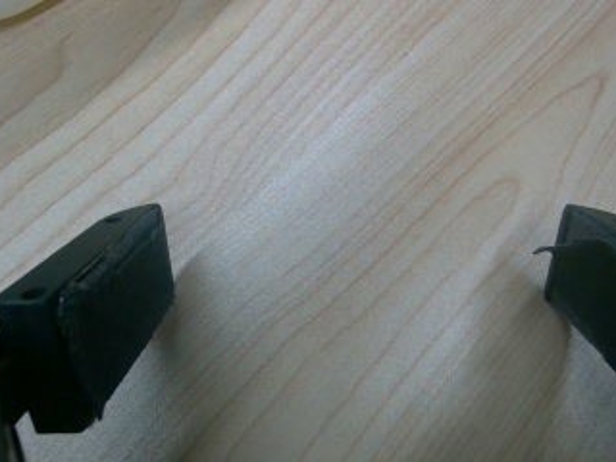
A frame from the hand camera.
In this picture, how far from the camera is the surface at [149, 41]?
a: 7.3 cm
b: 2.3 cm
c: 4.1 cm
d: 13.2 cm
d: 13.2 cm
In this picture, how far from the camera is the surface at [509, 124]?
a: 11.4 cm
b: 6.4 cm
a: 11.4 cm
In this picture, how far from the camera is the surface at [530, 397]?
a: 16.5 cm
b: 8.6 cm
b: 8.6 cm
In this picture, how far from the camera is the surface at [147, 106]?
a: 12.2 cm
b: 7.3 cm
a: 12.2 cm
